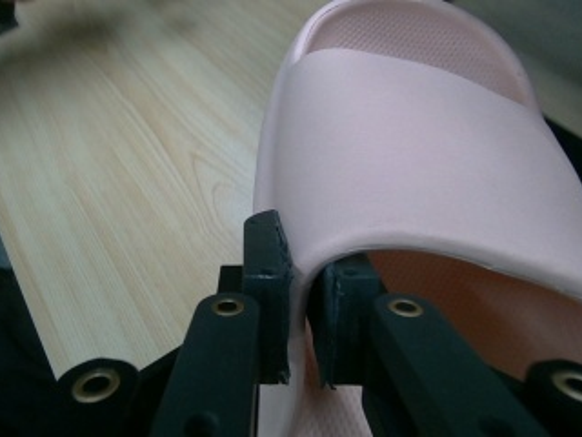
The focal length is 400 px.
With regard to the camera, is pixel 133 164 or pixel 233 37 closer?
pixel 133 164

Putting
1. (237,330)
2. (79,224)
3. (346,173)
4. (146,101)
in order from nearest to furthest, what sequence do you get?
(237,330)
(346,173)
(79,224)
(146,101)

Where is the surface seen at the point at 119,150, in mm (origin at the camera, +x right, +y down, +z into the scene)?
(-116, -46, 257)

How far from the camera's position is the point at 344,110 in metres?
0.129

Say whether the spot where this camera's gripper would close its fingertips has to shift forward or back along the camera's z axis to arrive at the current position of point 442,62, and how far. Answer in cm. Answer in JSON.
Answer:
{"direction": "forward", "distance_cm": 7.9}

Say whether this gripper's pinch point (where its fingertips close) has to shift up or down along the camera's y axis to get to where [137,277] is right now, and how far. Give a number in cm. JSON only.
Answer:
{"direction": "down", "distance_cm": 2.6}

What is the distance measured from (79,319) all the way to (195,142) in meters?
0.126

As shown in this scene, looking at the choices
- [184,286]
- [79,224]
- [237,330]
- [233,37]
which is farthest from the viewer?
[233,37]

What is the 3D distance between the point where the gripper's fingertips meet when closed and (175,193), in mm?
143

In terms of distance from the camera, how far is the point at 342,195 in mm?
94

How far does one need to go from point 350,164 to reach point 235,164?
149 mm

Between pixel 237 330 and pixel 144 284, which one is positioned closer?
pixel 237 330

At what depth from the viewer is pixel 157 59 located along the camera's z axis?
295 millimetres

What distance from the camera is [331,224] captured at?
0.089 m

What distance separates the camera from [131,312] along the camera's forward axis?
20.3cm

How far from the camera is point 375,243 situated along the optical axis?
0.282 ft

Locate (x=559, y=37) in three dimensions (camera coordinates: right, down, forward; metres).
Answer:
(0.167, -0.114, 0.261)

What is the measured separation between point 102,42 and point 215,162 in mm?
169

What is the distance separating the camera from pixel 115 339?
0.197 meters

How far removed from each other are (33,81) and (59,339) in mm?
218

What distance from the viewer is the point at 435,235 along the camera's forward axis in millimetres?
87

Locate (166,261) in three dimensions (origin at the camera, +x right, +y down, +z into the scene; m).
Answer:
(-0.070, 0.024, 0.215)

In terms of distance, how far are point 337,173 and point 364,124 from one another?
28 millimetres

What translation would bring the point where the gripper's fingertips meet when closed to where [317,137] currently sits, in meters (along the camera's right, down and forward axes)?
(0.009, -0.031, 0.008)

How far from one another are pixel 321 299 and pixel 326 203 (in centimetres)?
2.3

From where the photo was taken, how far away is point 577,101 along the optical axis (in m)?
0.238
